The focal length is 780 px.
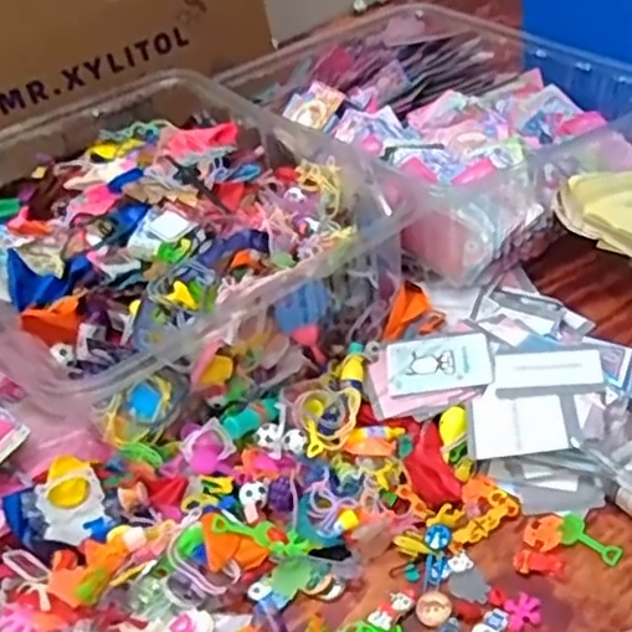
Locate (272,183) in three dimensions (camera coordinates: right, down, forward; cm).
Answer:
(-4.0, -12.9, 78.7)

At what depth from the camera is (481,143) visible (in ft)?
2.621

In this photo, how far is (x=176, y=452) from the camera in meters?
0.628

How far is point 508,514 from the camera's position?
1.854 feet

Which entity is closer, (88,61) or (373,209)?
(373,209)

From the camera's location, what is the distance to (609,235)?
2.261 feet

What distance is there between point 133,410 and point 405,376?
0.223 meters

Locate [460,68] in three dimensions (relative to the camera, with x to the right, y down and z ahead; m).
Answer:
(0.171, -0.289, 0.922)

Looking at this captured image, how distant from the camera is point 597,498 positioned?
56.5 cm

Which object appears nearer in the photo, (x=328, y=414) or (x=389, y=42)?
(x=328, y=414)

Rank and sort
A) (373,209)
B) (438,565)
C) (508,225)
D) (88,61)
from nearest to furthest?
1. (438,565)
2. (373,209)
3. (508,225)
4. (88,61)

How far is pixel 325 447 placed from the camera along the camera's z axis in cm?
63.2

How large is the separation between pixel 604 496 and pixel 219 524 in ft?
0.949

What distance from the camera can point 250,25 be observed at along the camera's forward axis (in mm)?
1068

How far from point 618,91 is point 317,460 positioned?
0.537 meters

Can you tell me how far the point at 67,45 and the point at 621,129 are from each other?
636 mm

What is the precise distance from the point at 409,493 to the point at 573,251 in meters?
0.353

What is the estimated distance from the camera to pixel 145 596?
0.570 meters

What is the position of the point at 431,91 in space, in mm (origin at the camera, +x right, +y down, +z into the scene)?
(137, -263, 923)

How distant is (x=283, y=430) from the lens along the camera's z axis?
2.116 feet

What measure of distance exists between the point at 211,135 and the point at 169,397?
346 millimetres

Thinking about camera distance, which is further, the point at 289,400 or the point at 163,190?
the point at 163,190

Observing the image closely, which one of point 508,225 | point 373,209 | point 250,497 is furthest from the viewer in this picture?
point 508,225
